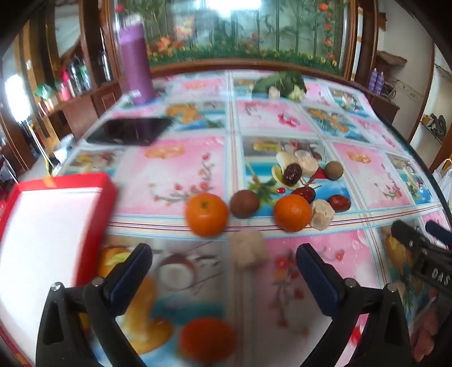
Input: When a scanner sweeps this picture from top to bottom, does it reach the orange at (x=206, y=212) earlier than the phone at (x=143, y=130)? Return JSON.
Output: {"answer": "no"}
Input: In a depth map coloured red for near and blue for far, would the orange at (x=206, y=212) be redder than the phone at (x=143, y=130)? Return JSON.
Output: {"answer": "yes"}
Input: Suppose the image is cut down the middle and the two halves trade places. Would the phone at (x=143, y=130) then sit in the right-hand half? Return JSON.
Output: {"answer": "yes"}
